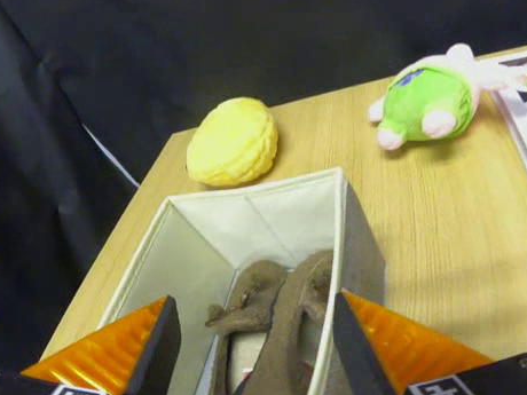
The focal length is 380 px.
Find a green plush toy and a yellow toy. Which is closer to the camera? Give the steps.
Green plush toy: at (422, 110), depth ~ 42.1 cm
Yellow toy: at (234, 144), depth ~ 58.5 cm
Depths: 42.1 < 58.5
Answer: green plush toy
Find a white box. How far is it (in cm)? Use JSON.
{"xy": [290, 219], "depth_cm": 34.2}
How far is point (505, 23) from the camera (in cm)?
59.0
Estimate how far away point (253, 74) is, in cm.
85.6
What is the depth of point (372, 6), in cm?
66.6
